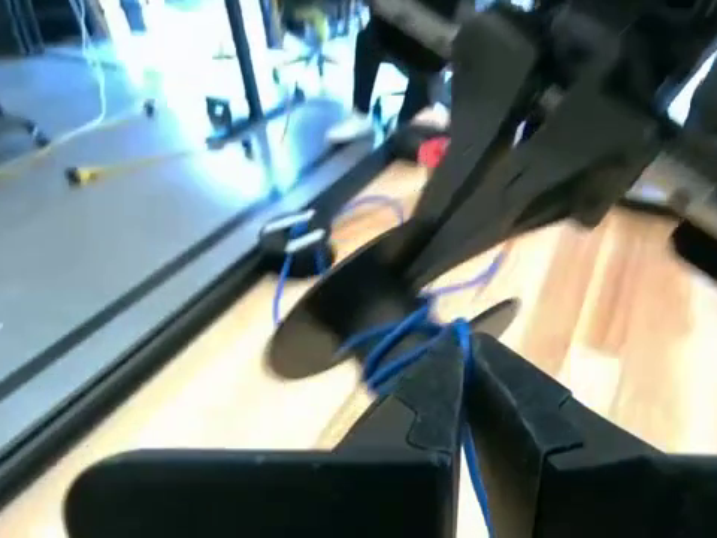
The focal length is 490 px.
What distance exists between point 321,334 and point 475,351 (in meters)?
0.073

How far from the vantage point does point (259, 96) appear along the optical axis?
324.2 centimetres

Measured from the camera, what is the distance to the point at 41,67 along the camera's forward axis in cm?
436.0

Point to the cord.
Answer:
(465,338)

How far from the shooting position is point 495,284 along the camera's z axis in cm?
43.6

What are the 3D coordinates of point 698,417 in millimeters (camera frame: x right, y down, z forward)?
(235, 103, 308)

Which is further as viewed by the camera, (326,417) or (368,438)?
(326,417)

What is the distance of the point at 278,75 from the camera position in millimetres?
3611

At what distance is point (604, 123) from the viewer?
141mm

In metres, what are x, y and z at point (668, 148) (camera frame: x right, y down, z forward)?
(0.103, -0.040, 0.151)

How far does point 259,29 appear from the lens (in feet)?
11.534

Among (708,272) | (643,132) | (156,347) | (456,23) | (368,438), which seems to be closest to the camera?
(368,438)

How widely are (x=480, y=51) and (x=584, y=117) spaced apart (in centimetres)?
4.2

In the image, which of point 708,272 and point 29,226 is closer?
point 708,272

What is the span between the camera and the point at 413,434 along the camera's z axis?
61mm

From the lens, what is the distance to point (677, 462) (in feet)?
0.105

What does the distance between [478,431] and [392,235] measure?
0.082 metres

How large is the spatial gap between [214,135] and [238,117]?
243mm
